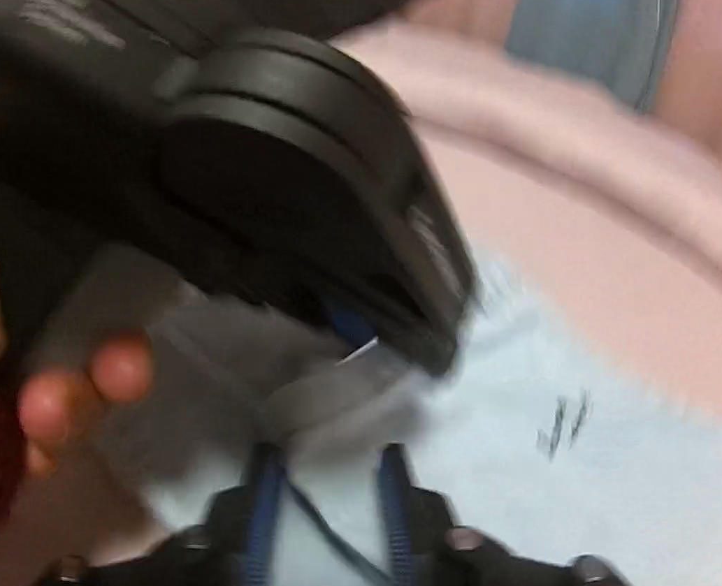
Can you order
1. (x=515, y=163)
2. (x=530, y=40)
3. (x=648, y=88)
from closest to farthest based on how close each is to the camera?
1. (x=515, y=163)
2. (x=648, y=88)
3. (x=530, y=40)

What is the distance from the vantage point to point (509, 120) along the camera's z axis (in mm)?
495

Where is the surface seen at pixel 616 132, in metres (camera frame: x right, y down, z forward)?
(0.512, -0.338, 0.711)

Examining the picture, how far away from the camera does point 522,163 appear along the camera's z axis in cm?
48.3

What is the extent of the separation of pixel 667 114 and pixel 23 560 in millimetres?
1408

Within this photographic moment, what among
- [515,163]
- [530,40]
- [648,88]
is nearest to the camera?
[515,163]

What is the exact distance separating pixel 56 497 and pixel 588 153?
578 mm

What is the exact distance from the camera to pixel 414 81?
1.837 feet

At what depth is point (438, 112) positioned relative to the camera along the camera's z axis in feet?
1.717

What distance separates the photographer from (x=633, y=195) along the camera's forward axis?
1.380ft

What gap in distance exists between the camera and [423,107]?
0.532 meters

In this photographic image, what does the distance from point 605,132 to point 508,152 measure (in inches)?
14.53

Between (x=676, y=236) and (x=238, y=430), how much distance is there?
49.5 centimetres

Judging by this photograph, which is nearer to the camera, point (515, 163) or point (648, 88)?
point (515, 163)

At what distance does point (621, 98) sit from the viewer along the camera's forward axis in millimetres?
919

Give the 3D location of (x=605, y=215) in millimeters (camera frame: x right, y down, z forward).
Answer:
(282, -97, 434)

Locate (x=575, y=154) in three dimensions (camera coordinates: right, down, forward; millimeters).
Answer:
(259, -173, 456)

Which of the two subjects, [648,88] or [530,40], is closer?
[648,88]

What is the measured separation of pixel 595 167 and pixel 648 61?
30.51 inches

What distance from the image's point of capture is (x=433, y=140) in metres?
0.509

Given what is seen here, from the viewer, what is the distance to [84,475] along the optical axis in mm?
126

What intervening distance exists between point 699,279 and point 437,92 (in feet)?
1.328
